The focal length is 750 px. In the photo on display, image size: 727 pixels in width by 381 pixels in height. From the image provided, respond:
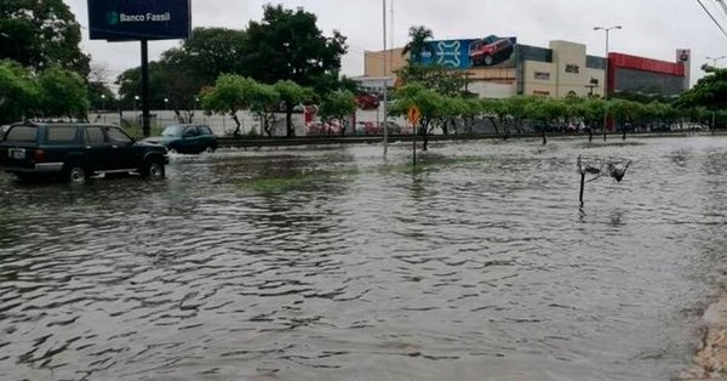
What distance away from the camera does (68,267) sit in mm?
9453

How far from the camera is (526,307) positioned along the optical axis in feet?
24.9

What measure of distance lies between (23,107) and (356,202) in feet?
67.2

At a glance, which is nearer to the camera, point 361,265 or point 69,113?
point 361,265

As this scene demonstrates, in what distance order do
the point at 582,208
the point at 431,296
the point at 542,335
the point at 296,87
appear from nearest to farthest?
the point at 542,335 < the point at 431,296 < the point at 582,208 < the point at 296,87

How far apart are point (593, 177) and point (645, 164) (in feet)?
33.6

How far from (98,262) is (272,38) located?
197 ft

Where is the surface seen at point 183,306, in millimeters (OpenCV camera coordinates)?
(-1819, 1170, 7547)

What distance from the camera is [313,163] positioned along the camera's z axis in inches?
1216

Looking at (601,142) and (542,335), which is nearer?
(542,335)

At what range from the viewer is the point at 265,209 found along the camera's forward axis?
1538 centimetres

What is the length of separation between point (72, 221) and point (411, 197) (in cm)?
771

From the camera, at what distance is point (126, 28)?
4359cm

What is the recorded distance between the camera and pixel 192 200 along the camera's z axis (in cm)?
1683

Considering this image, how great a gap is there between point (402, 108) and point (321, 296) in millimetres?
44836

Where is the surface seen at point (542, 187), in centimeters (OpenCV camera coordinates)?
(495, -8, 2067)

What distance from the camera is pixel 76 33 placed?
6256cm

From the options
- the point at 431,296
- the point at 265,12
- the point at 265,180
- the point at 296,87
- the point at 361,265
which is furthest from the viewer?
the point at 265,12

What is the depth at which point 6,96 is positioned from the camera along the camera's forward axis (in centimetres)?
3011

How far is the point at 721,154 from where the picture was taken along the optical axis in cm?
4059

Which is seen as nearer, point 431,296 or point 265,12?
point 431,296

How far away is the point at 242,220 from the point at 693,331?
8741 millimetres

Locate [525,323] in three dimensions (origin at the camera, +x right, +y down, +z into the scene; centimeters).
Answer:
(152, 125, 702)
